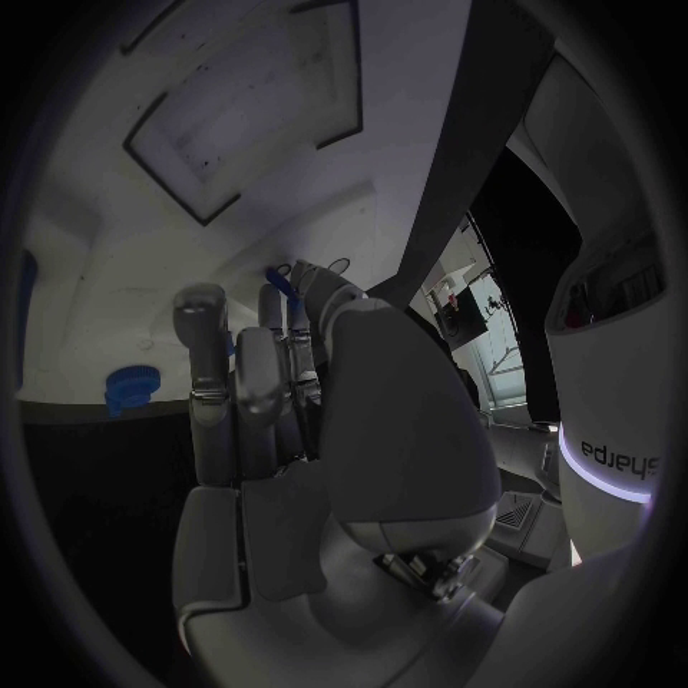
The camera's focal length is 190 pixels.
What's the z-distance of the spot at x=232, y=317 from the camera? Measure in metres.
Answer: 0.150 m from the camera.
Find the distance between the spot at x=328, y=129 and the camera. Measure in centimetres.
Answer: About 5.0 cm.
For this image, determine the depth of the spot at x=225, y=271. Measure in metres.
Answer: 0.105 m or so.
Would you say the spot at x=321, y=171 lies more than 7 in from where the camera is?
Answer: Nope.
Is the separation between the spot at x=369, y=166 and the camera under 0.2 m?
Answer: Yep.
